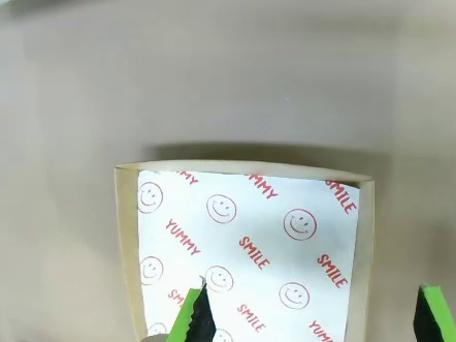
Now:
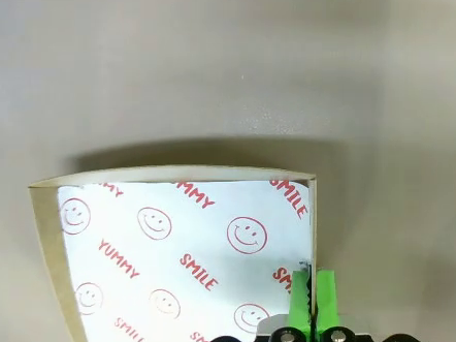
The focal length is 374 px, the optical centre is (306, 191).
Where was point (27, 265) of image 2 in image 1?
[88, 244]
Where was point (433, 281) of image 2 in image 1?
[435, 264]
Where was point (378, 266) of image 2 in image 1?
[390, 249]
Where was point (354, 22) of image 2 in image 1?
[376, 56]
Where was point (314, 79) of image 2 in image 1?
[344, 100]
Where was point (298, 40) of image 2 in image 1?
[333, 70]
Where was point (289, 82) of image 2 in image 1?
[325, 101]
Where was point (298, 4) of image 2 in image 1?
[334, 41]
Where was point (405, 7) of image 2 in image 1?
[416, 46]
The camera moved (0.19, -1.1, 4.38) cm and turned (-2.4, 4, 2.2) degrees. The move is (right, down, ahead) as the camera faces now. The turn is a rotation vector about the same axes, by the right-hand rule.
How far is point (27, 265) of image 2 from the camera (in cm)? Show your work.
In image 1: (88, 244)
Lens distortion: too large to triangulate
Estimated depth ≈ 18.6 cm
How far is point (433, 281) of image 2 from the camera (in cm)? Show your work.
In image 1: (435, 264)
Lens distortion: too large to triangulate
Estimated depth ≈ 16.0 cm
